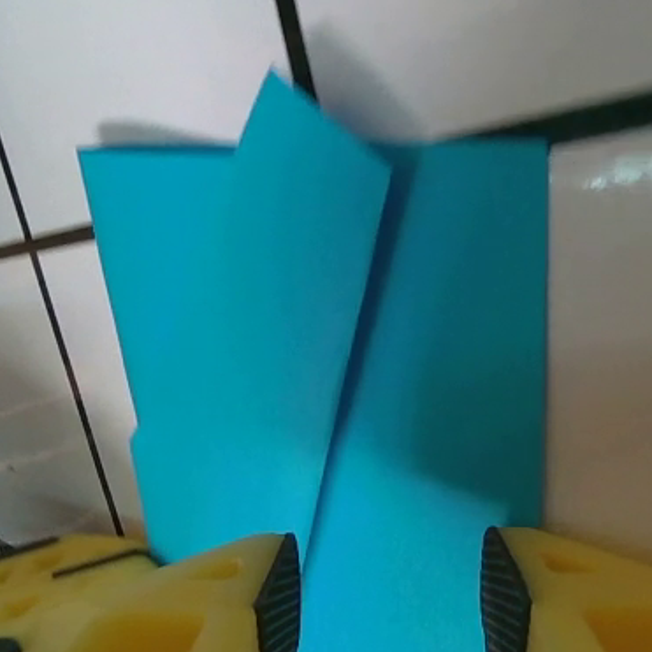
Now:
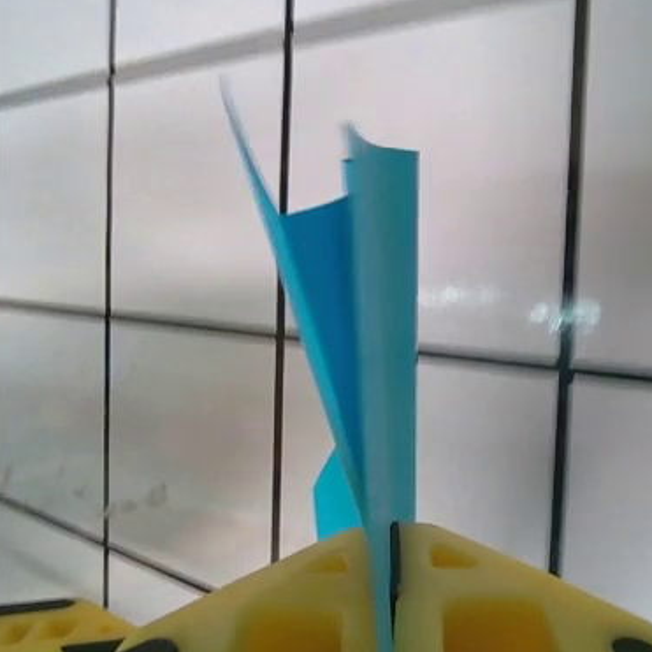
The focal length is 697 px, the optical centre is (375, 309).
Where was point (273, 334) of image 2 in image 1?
[24, 246]
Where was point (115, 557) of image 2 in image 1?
hidden
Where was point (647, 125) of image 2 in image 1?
out of view
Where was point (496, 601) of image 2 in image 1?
on the gripper
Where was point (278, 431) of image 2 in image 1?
[70, 376]
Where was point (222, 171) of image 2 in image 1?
out of view
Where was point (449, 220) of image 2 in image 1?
out of view
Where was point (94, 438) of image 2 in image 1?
out of view
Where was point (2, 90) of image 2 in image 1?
out of view
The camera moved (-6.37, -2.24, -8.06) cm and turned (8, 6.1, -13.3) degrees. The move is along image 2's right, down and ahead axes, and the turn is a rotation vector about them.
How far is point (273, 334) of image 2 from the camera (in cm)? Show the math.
In image 1: (24, 246)
Lens distortion: small
Corrected for the turn = (24, 246) rotated by (-8, -6.1, 13.3) degrees = (-55, 250)
Parallax in x = -55 - 273 = -328 px
Pixels from centre = -55 - 375 = -430 px
Depth = (focal length * move right - pixels from centre * move ahead) / parallax = (697 * (-6.37) - (-430) * (-8.06)) / (-328) = (-4439.89 - 3465.8) / (-328) = -7905.69 / (-328) = 24.1 cm
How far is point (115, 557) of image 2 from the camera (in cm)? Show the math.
In image 1: hidden, so can't triangulate
Depth by eye ≈ 29.8 cm
